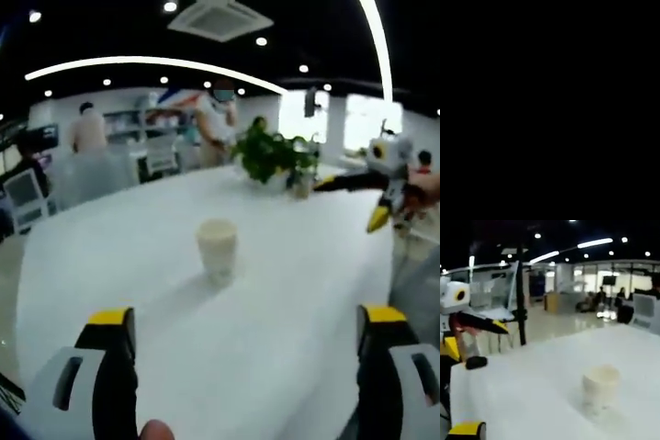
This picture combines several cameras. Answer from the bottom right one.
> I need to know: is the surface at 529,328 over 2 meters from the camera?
Yes
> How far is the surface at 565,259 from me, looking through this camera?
About 5.91 meters from the camera.
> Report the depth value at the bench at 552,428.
The bench at 552,428 sits about 0.28 meters away.
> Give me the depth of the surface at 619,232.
I'd say 3.46 meters.
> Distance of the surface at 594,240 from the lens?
Depth: 4.17 meters.
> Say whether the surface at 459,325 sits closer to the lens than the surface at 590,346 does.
Yes
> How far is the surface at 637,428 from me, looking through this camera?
Approximately 0.24 meters.
